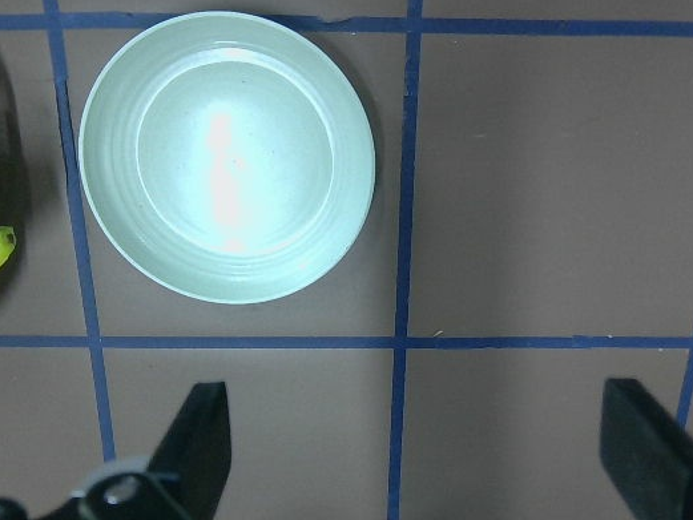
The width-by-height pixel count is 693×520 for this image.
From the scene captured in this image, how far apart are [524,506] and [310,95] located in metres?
0.398

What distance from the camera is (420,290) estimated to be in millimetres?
477

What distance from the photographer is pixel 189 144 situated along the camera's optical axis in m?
0.432

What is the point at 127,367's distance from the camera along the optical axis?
0.502m

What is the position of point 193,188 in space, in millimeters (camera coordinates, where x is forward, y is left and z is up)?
(443, 108, 51)

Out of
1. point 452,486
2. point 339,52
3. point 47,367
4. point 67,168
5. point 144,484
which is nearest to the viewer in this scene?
point 144,484

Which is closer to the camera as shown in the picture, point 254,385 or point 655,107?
point 655,107

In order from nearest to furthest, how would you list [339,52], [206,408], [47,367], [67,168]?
[206,408]
[339,52]
[67,168]
[47,367]

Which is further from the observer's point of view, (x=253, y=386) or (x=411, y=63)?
(x=253, y=386)

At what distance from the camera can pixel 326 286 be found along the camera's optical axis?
18.74 inches

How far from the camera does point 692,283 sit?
0.474m

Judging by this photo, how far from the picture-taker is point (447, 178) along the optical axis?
0.445 meters

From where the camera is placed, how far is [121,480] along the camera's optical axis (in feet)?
0.338

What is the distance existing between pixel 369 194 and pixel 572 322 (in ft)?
0.647

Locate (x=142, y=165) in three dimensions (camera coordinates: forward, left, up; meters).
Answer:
(0.436, 0.141, 0.066)

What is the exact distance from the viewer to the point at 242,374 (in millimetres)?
503

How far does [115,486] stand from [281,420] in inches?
16.91

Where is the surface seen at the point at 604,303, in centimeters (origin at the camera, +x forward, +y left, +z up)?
(48.0, -20.1, -3.4)

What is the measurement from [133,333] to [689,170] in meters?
0.435

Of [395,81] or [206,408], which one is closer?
[206,408]

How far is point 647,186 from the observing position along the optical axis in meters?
0.446

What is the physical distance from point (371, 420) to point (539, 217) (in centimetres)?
21.4

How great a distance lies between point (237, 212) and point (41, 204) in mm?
141
